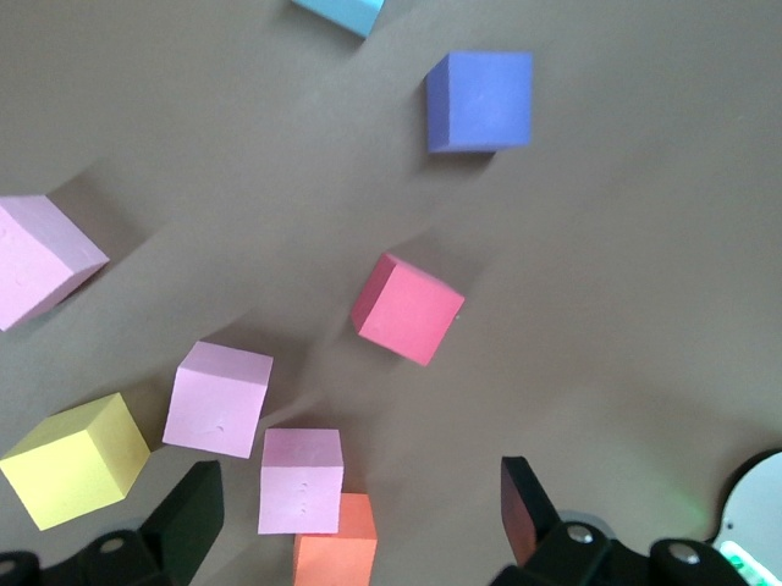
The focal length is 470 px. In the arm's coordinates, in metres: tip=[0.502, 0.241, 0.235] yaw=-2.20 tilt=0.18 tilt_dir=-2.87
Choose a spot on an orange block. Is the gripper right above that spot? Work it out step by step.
Orange block: at (340, 558)
Where the gripper would land: (336, 303)
Offset right in the image ≈ -0.009 m
Offset up in the image ≈ -0.200 m
Image right, in the arm's axes = (cos(yaw), sin(yaw)) = (cos(-2.20), sin(-2.20)) = (-0.589, -0.808)
Image up, in the arm's axes = (-sin(yaw), cos(yaw)) = (0.808, -0.589)
Move = offset right × image right + offset up × image up = -0.009 × (-0.589, -0.808) + (-0.200) × (0.808, -0.589) = (-0.156, 0.125) m
New position = tip + move = (0.502, 0.241) + (-0.156, 0.125) = (0.346, 0.366) m
Distance to move = √((-0.156)² + 0.125²) = 0.200 m
Lined up (within 0.02 m)? 0.200 ≥ 0.02, so no
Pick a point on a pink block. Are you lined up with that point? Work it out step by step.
Pink block: at (406, 308)
Where the gripper would land: (336, 303)
Offset right in the image ≈ 0.048 m
Offset up in the image ≈ 0.007 m
Image right, in the arm's axes = (cos(yaw), sin(yaw)) = (cos(-2.20), sin(-2.20)) = (-0.589, -0.808)
Image up, in the arm's axes = (-sin(yaw), cos(yaw)) = (0.808, -0.589)
Move = offset right × image right + offset up × image up = 0.048 × (-0.589, -0.808) + 0.007 × (0.808, -0.589) = (-0.023, -0.043) m
New position = tip + move = (0.502, 0.241) + (-0.023, -0.043) = (0.479, 0.198) m
Distance to move = √((-0.023)² + (-0.043)²) = 0.049 m
Lined up (within 0.02 m)? 0.049 ≥ 0.02, so no
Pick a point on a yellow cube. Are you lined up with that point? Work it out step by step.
Yellow cube: at (77, 464)
Where the gripper would land: (336, 303)
Offset right in the image ≈ -0.185 m
Offset up in the image ≈ -0.090 m
Image right, in the arm's axes = (cos(yaw), sin(yaw)) = (cos(-2.20), sin(-2.20)) = (-0.589, -0.808)
Image up, in the arm's axes = (-sin(yaw), cos(yaw)) = (0.808, -0.589)
Move = offset right × image right + offset up × image up = -0.185 × (-0.589, -0.808) + (-0.090) × (0.808, -0.589) = (0.036, 0.202) m
New position = tip + move = (0.502, 0.241) + (0.036, 0.202) = (0.538, 0.443) m
Distance to move = √(0.036² + 0.202²) = 0.205 m
Lined up (within 0.02 m)? 0.205 ≥ 0.02, so no
